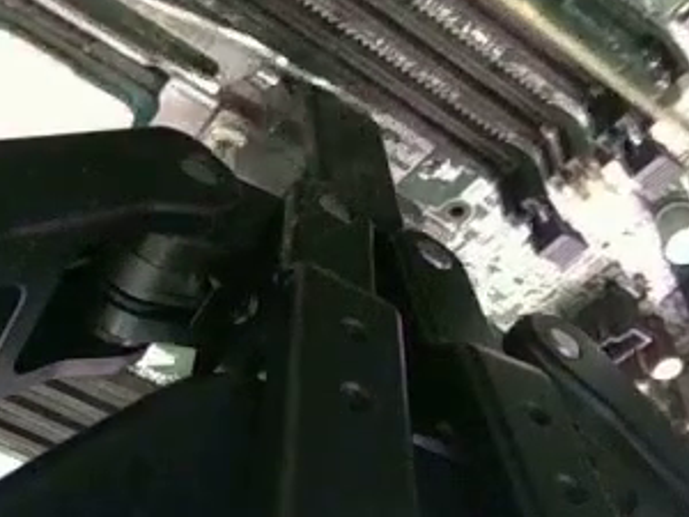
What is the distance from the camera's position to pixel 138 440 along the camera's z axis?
0.076 metres

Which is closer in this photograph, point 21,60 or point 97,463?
point 97,463

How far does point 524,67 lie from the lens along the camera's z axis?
15.1 centimetres

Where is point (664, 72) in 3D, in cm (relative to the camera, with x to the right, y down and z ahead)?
(4.8, -2.8, 13.9)

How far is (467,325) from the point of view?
0.376 feet

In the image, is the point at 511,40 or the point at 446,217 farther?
the point at 446,217

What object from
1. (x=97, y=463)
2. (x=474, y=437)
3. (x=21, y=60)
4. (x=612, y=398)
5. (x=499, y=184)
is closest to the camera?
(x=97, y=463)

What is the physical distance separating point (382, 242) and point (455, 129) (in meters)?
0.035

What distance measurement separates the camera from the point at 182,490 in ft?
0.241

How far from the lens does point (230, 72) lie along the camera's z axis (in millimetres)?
150

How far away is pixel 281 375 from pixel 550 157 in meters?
0.088

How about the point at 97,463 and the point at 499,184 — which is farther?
the point at 499,184

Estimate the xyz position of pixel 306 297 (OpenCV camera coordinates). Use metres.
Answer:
(-0.004, 0.004, 0.094)

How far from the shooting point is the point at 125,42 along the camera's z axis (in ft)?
0.469

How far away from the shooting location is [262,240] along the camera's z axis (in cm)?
12.3

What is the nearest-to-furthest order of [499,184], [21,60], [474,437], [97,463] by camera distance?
1. [97,463]
2. [474,437]
3. [21,60]
4. [499,184]

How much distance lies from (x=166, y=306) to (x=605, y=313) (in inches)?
4.18

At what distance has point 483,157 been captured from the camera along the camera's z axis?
0.531 ft

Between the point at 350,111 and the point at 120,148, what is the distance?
58mm

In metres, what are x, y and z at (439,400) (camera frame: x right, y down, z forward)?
(0.010, 0.015, 0.102)

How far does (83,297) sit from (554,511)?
0.187 ft

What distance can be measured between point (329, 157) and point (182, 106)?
0.029m

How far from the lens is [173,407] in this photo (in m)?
0.081
